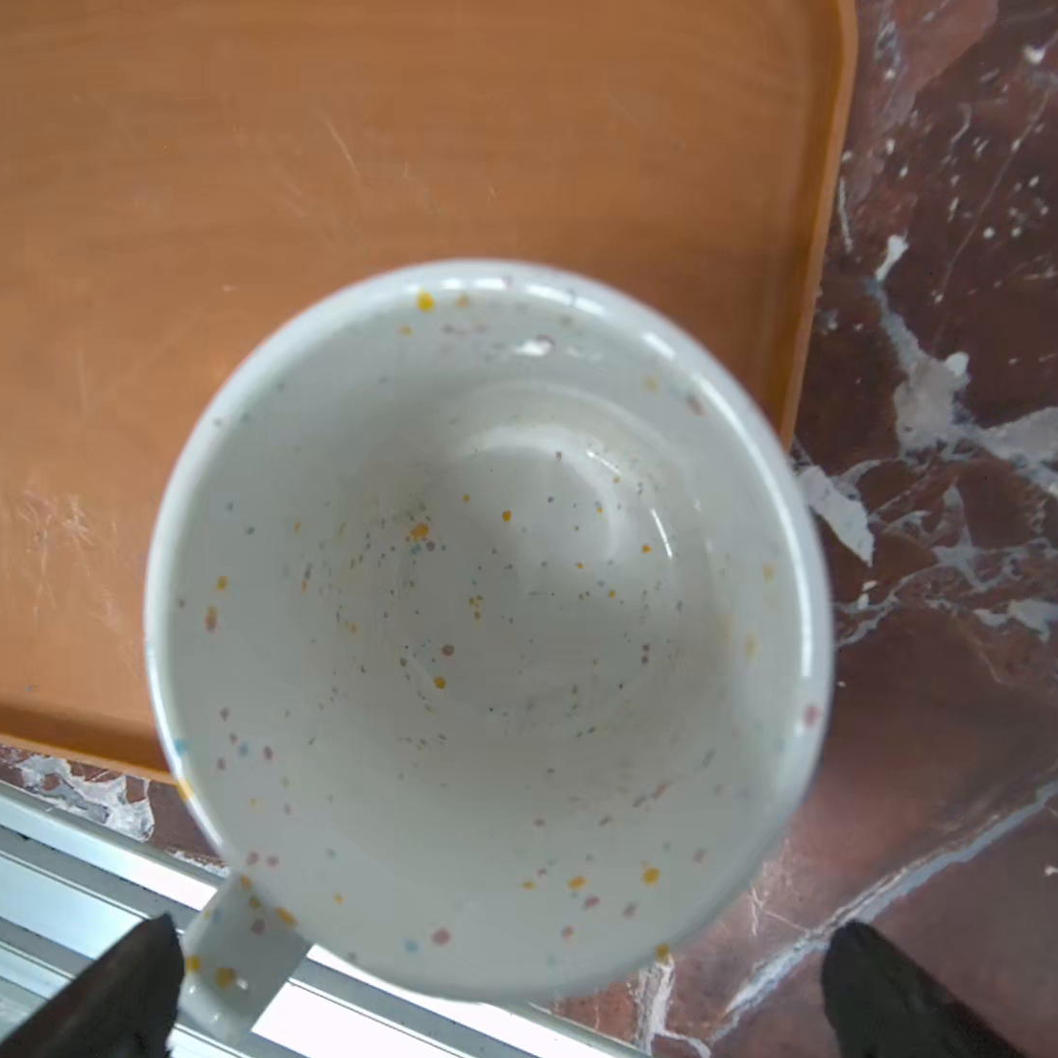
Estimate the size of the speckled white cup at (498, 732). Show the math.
Actual size ≈ 8.8 cm
Endpoints: (447, 263), (528, 997)
Size in the image = √((528 - 447)² + (997 - 263)²) = 738 px
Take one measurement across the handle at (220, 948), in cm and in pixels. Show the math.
Actual size ≈ 1.7 cm
Endpoints: (190, 923), (275, 994)
Size in the image = √((275 - 190)² + (994 - 923)²) = 111 px
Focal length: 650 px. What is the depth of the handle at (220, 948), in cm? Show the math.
Distance from the camera = focal length · actual size / size in the image = 650 · 1.7 / 111 = 10.0 cm
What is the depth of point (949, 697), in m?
0.164
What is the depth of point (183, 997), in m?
0.101
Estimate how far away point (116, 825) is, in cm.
21.0
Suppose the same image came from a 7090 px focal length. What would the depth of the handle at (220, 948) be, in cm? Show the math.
Distance from the camera = focal length · actual size / size in the image = 7090 · 1.7 / 111 = 108.6 cm
